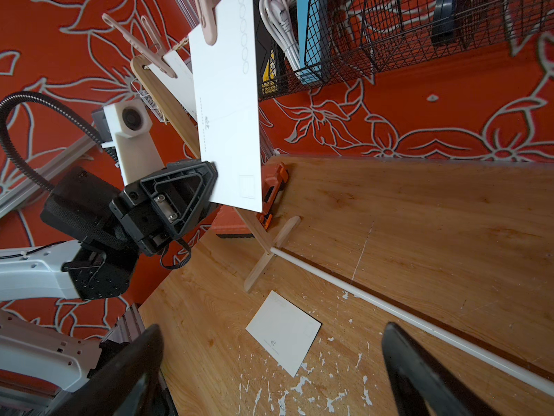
Camera-to-spot at <267, 315> range? Measure in mm. A rough figure will do. Use a full sentence.
Relative to the camera, the spot at <267, 315> sits at a depth of 500 millimetres.
What distance is there between the spot at <70, 28> and the spot at <267, 315>? Measure in mm. A rough figure will do. Use a full sentence.
The segment joining the spot at <70, 28> and the spot at <267, 315> has a length of 810 millimetres.
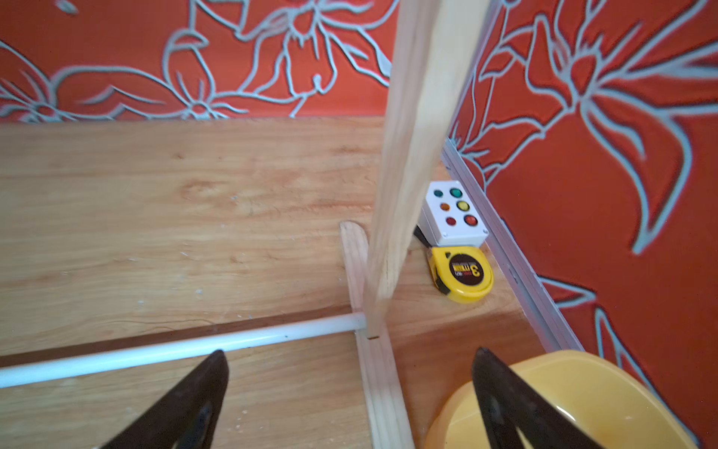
Camera-to-spot at <179, 349> range? Measure in mm. A rough figure will do. Use a full sentence.
Relative to the camera, the spot at <179, 349> sits at a depth of 208 millimetres.
What distance is there between the spot at <502, 75> and the spot at <523, 140>? Measure in mm. A rough figure will do. Use a full sentence.
The segment joining the spot at <502, 75> and the spot at <523, 140> has a length of 99 millimetres.
